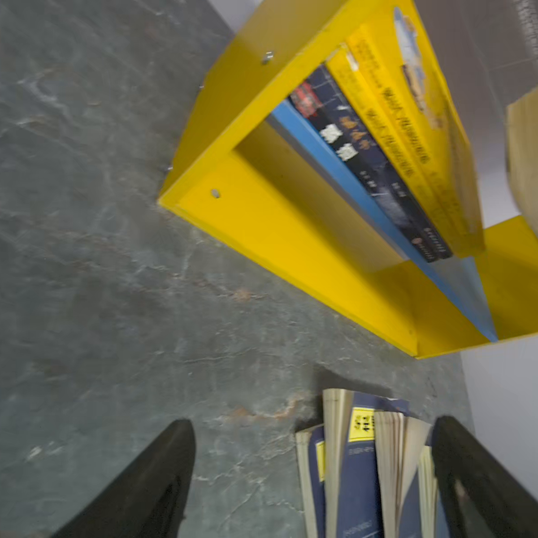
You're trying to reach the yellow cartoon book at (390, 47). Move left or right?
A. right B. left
A
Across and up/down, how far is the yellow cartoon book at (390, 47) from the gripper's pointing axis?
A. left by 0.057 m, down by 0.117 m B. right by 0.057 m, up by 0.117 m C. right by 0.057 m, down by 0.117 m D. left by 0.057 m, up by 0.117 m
B
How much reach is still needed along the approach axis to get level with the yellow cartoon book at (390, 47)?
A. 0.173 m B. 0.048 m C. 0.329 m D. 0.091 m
A
